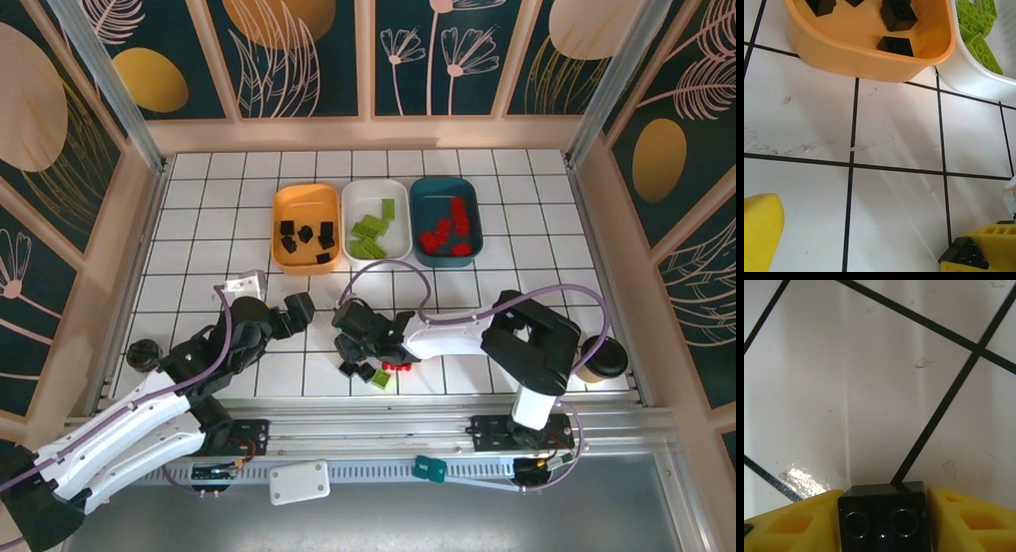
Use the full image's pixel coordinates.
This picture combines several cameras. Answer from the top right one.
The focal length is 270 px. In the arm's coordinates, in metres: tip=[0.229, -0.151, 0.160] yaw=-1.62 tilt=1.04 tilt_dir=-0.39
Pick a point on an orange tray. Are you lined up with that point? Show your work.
Orange tray: at (852, 47)
Going straight down, the gripper lands at: (819, 231)
Error right in the picture ≈ -0.010 m (measured in the arm's xy plane; from this camera angle, the point appears right of the landing spot)
Error up in the picture ≈ 0.129 m
Picture right, in the arm's axes = (cos(yaw), sin(yaw)) = (cos(-1.62), sin(-1.62)) = (-0.049, -0.999)
Picture up, in the arm's axes = (-sin(yaw), cos(yaw)) = (0.999, -0.049)
Move = error right * picture right + error up * picture up = -0.010 * (-0.049, -0.999) + 0.129 * (0.999, -0.049) = (0.129, 0.004) m
New position = tip + move = (0.229, -0.151) + (0.129, 0.004) = (0.358, -0.147) m
Length of the move = sqrt(0.129^2 + 0.004^2) = 0.129 m
Lined up (within 0.02 m)? 0.129 >= 0.02, so no
